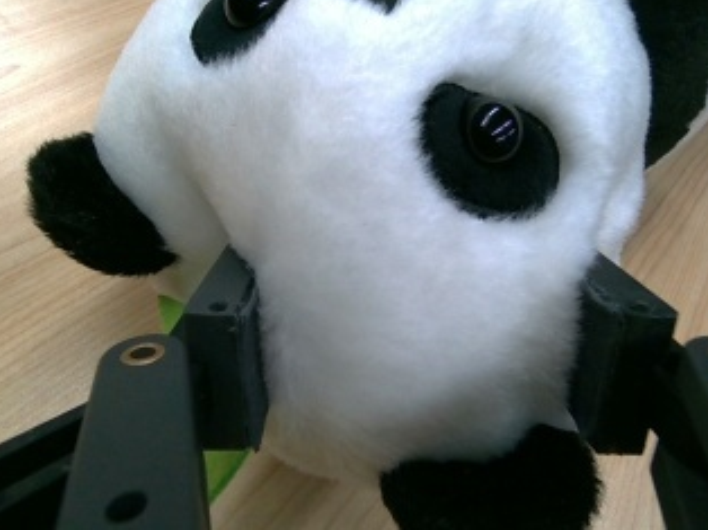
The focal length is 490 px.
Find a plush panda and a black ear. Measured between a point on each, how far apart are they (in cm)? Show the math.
Plush panda: at (402, 138), depth: about 8.1 cm
Black ear: at (86, 215), depth: about 9.7 cm
Difference in the image plane: about 6.2 cm
Depth difference = 9.7 - 8.1 = 1.6 cm
Distance = sqrt(difference in the image plane^2 + depth difference^2) = sqrt(6.2^2 + 1.6^2) = 6.4 cm
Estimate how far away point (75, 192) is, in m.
0.10
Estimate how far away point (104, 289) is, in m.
0.15
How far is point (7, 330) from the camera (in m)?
0.14
